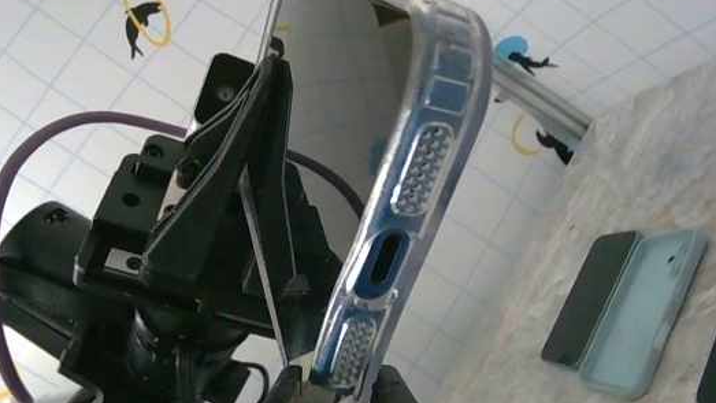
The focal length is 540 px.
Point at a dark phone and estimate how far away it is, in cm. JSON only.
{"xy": [608, 255], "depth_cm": 52.5}
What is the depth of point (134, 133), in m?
0.799
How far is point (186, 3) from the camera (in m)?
0.829
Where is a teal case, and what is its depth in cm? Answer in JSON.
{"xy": [630, 337], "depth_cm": 43.9}
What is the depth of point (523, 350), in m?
0.591
